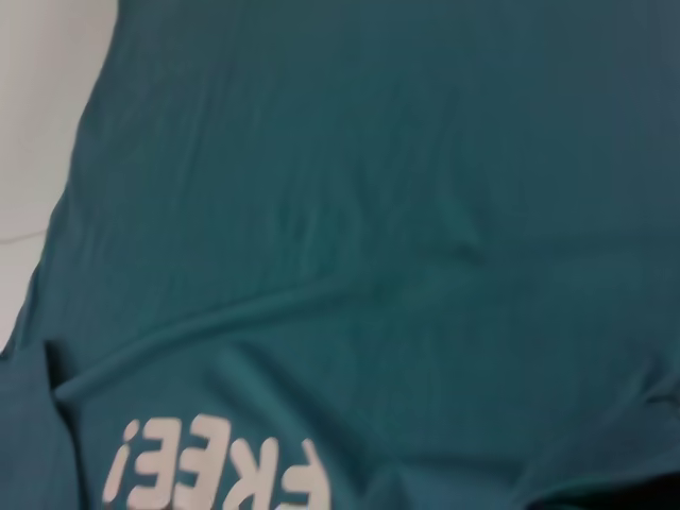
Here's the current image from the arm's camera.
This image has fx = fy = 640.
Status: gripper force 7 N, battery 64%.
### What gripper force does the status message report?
7 N

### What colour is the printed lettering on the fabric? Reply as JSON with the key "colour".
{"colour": "white"}

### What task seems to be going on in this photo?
It looks like a garment is being handled, perhaps to be folded or smoothed out.

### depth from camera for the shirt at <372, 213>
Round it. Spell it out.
thirty-eight centimetres

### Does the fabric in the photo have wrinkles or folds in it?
Yes, the fabric has several wrinkles and folds.

